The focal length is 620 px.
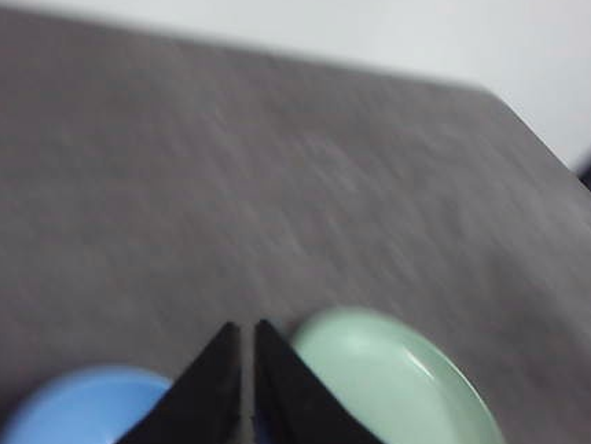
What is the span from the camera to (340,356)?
0.540 meters

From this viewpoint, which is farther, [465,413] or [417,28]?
[417,28]

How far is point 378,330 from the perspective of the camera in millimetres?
569

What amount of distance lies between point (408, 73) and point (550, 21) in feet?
0.895

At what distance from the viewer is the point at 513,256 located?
818 mm

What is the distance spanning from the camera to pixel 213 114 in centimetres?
70.3

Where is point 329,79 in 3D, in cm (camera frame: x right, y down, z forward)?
(5.0, -21.1, 91.7)

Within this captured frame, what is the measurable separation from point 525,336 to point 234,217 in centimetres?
35.1

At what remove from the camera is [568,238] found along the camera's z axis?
0.937m

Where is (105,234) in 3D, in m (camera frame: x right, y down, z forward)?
(-0.156, 0.010, 0.501)

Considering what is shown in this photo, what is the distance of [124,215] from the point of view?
0.527 meters

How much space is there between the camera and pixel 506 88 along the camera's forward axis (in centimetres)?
120.6

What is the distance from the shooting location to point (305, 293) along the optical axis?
0.578 m

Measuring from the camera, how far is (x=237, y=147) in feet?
2.230

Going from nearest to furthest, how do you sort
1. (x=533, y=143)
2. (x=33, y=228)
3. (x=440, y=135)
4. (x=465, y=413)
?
(x=33, y=228) < (x=465, y=413) < (x=440, y=135) < (x=533, y=143)

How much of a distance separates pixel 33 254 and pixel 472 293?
18.57 inches

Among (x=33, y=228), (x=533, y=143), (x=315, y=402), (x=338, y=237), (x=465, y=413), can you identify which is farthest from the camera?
(x=533, y=143)

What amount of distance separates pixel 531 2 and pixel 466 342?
26.07 inches

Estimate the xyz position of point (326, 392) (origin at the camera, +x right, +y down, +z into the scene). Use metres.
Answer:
(0.004, 0.025, 0.095)

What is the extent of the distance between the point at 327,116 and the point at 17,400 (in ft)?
1.845

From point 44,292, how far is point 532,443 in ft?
1.471

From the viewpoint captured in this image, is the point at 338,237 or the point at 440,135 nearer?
the point at 338,237

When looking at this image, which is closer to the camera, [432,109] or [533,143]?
[432,109]
